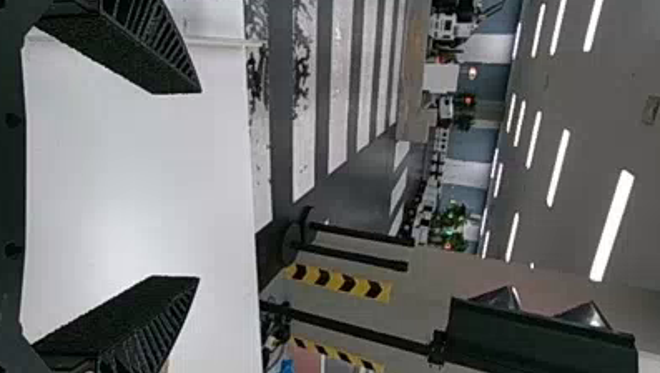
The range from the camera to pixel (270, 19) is 2.04 metres.
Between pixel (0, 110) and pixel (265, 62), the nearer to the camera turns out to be pixel (0, 110).
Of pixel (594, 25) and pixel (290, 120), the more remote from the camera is pixel (594, 25).
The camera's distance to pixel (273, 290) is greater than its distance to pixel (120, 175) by 2.22 metres.
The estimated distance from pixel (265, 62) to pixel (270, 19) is 0.25 metres.
